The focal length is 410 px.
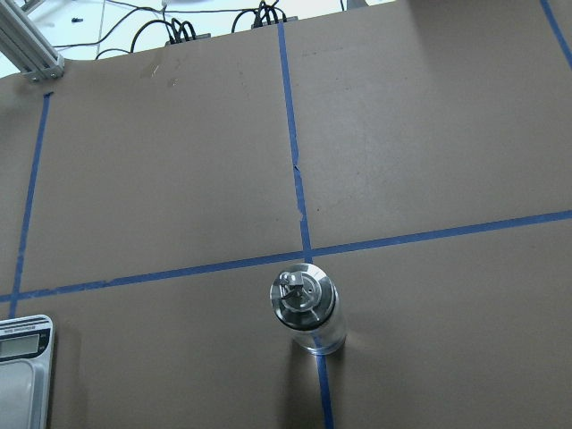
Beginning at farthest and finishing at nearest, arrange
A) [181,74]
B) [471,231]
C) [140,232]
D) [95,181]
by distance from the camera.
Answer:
[181,74], [95,181], [140,232], [471,231]

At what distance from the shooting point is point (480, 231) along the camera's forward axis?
19.59 inches

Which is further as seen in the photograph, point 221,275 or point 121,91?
point 121,91

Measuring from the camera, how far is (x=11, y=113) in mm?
685

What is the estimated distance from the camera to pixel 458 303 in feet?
1.53

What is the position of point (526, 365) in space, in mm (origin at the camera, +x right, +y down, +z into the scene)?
(252, 161, 433)

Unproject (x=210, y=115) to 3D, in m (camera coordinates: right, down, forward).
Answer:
(-0.116, -0.148, 0.626)

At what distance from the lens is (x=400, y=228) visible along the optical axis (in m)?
0.51

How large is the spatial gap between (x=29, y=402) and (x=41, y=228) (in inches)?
9.36

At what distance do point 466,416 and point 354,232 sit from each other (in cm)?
23.0

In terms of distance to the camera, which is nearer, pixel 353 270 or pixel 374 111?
pixel 353 270

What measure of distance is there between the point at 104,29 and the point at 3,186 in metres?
0.45

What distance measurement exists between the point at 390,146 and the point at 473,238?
0.530 ft

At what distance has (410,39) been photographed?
632 mm

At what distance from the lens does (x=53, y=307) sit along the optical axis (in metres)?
0.53

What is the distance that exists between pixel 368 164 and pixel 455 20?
0.29 metres

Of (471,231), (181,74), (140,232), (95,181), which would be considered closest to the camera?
(471,231)

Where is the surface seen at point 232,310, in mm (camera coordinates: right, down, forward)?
(-66, 118, 500)

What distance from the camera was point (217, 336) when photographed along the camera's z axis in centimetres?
48.9

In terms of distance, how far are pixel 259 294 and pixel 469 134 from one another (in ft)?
1.14

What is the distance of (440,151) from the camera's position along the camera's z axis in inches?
21.61

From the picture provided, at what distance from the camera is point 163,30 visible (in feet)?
2.78

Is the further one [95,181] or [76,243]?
[95,181]
